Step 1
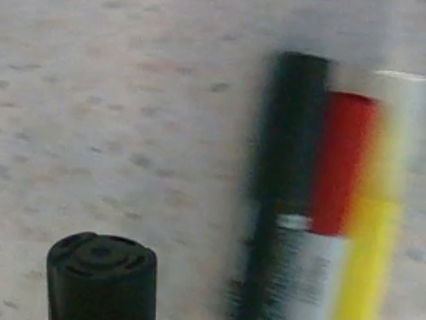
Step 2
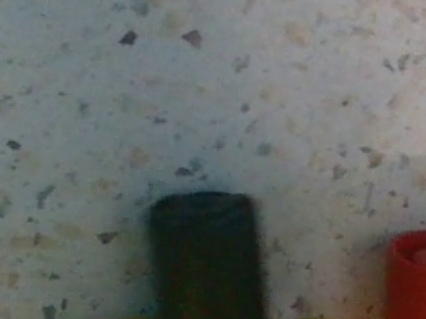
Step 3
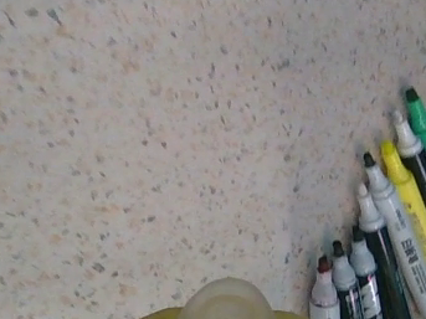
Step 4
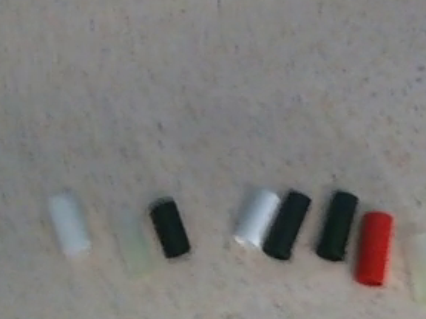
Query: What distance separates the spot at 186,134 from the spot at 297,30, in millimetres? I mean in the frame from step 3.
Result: From the spot at 186,134 to the spot at 297,30 it is 73 millimeters.
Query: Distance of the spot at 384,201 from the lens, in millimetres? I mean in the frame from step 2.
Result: The spot at 384,201 is at a depth of 95 millimeters.
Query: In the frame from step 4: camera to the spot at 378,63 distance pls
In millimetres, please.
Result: Looking through the camera, the spot at 378,63 is about 368 millimeters away.
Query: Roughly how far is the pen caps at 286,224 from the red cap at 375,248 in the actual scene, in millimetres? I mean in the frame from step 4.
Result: Between the pen caps at 286,224 and the red cap at 375,248, the distance is 48 millimeters.
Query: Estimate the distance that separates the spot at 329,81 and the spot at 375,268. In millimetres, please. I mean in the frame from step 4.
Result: The segment joining the spot at 329,81 and the spot at 375,268 has a length of 124 millimeters.
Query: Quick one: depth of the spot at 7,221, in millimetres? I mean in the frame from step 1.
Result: The distance from the camera to the spot at 7,221 is 143 millimeters.
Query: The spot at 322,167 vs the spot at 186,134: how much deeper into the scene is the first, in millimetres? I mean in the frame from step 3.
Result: The spot at 322,167 sits deeper in the scene than the spot at 186,134, by 43 millimeters.
